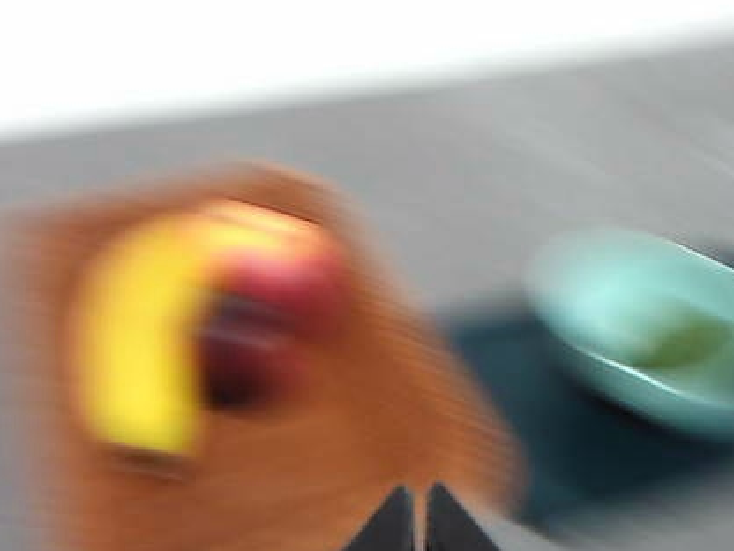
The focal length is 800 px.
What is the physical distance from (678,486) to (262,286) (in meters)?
0.26

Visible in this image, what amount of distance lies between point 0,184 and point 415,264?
339 millimetres

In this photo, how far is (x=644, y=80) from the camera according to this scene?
78.2cm

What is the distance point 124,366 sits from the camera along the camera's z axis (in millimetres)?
427

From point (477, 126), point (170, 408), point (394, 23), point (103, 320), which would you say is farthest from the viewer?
point (394, 23)

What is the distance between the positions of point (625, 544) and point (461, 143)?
40.0cm

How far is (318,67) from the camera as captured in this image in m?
0.81

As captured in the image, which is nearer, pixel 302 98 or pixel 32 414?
pixel 32 414

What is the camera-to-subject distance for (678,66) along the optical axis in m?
0.80

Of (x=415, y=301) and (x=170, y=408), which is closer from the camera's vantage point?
(x=170, y=408)

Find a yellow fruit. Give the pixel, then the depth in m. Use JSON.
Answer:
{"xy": [142, 336], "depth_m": 0.440}

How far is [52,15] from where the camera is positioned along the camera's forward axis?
0.69m

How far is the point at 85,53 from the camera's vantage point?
72.2 centimetres

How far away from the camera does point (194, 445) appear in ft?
1.45

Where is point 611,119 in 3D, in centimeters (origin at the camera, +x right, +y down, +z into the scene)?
(22.4, -14.3, 73.0)

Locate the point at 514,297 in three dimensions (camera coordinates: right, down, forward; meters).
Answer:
(0.100, 0.015, 0.539)

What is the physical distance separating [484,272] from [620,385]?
0.17 meters

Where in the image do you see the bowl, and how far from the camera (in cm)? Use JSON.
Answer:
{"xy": [673, 336], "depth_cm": 43.7}

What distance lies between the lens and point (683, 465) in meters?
0.42
